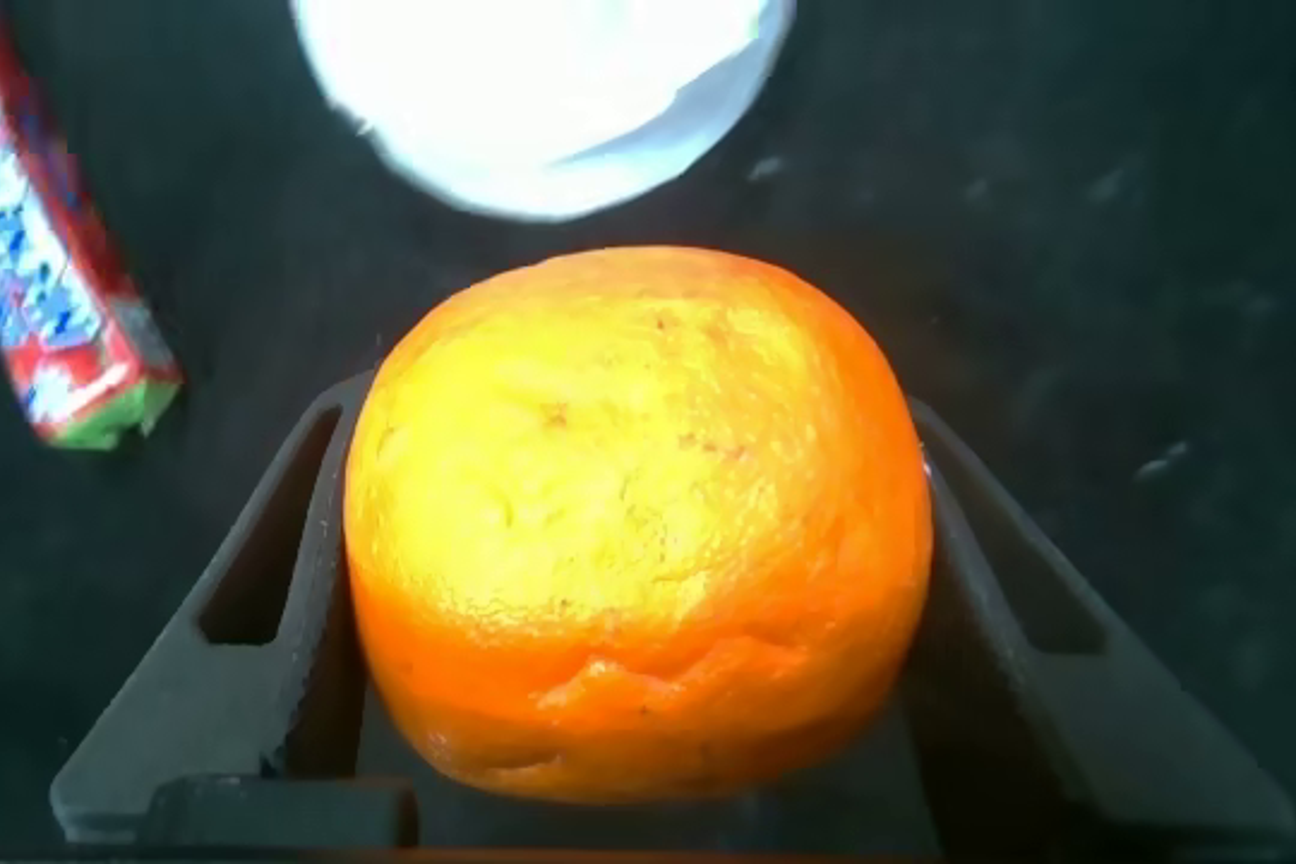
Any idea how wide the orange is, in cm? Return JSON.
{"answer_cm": 6.1}

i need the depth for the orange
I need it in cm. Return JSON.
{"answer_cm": 6.9}

